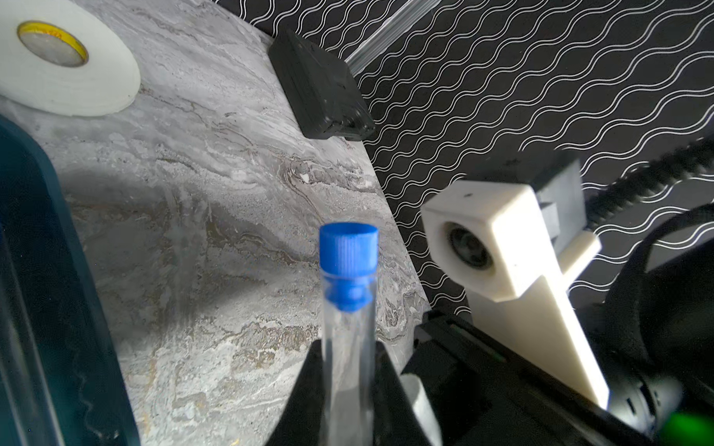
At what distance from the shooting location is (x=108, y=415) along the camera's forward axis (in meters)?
0.142

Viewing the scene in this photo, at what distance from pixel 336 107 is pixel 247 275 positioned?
0.346 metres

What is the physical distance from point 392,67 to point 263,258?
0.616 meters

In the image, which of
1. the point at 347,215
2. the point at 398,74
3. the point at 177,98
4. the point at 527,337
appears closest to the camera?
the point at 527,337

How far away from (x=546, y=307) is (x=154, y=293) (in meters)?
0.275

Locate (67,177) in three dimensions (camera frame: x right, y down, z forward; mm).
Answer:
(-231, -34, 200)

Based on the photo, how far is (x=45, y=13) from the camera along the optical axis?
0.216 meters

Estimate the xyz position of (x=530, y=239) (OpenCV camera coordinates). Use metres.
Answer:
(0.054, 0.005, 0.083)

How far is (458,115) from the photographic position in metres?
0.626

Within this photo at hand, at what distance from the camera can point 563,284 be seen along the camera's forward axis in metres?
0.093

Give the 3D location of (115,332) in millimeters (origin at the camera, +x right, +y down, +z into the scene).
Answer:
(-183, 78, 196)

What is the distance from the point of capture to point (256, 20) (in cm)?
52.4

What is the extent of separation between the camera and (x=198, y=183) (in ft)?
0.946

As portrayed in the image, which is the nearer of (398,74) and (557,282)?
(557,282)

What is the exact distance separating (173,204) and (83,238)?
7.4 cm

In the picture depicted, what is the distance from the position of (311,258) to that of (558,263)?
0.331 m

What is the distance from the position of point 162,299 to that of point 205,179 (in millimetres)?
132

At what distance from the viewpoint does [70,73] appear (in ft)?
0.705

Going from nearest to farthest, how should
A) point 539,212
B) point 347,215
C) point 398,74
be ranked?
point 539,212, point 347,215, point 398,74

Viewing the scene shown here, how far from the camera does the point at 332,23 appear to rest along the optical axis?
0.617 m

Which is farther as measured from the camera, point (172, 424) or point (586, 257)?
point (172, 424)

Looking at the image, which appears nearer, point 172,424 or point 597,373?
point 597,373

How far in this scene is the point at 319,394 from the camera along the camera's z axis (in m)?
0.073
